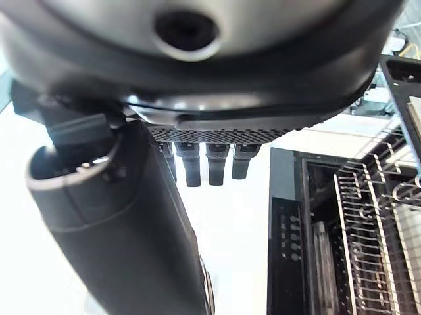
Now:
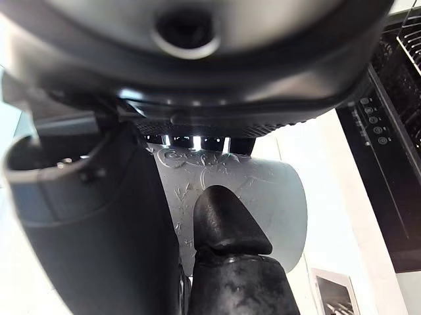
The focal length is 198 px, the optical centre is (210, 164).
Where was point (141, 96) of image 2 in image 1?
moved
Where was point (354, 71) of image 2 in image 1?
on the gripper
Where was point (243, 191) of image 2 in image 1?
out of view
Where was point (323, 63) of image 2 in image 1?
on the gripper
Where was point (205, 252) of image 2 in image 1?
out of view
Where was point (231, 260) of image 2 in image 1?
out of view
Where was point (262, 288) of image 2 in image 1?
out of view
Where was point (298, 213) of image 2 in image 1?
out of view
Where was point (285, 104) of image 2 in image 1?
on the gripper
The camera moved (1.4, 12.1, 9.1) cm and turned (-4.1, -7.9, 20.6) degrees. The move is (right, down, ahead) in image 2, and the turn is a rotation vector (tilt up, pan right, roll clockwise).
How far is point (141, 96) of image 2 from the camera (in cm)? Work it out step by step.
Match in image 1: it moved, so can't triangulate
Estimated depth: about 5.3 cm
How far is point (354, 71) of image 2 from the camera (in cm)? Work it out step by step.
Match in image 1: it moves with the camera, so can't triangulate
Estimated depth: about 5.4 cm
